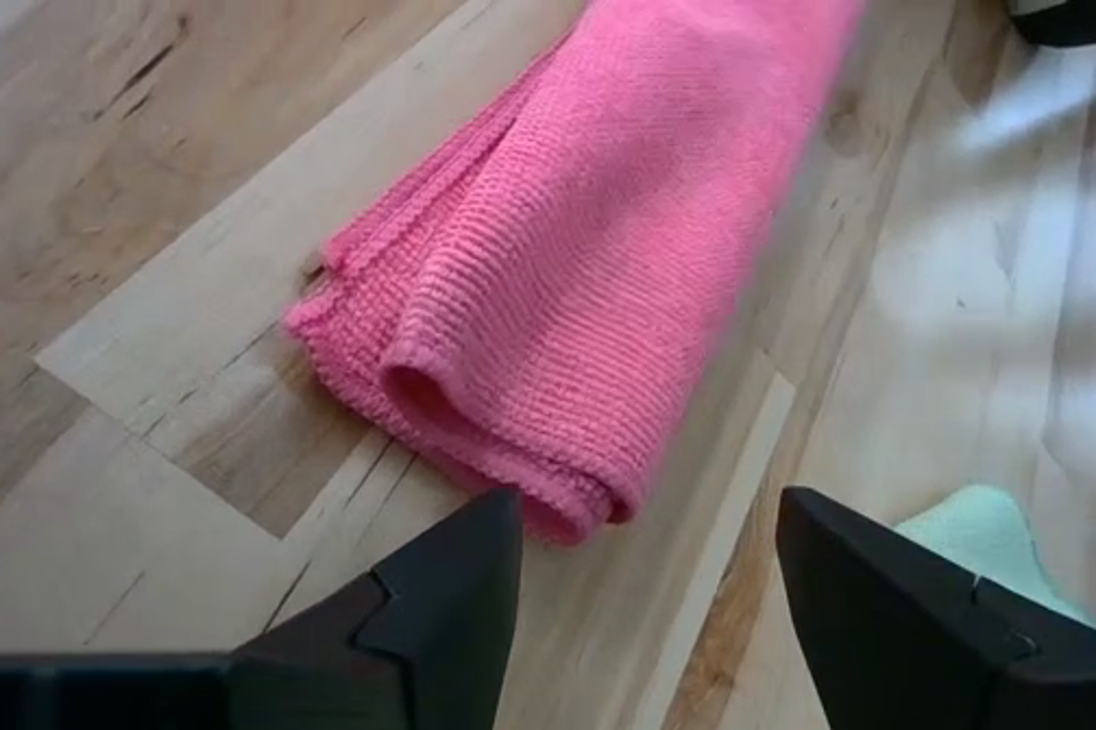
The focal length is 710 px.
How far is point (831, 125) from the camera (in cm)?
24.5
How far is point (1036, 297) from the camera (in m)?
0.32
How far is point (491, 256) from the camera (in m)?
0.13
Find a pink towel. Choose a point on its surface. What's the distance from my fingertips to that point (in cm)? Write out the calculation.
Where the fingertips would meet: at (665, 522), depth ≈ 11.0 cm
Pink towel: at (510, 323), depth ≈ 13.0 cm
Ahead = object depth − fingertip depth = 13.0 − 11.0 = 2.0 cm
Right of the fingertips ≈ -2.6 cm
Down from the fingertips ≈ -3.3 cm
Total distance = √(ahead² + right² + down²) = √(2.0² + (-2.6)² + (-3.3)²) = 4.7 cm
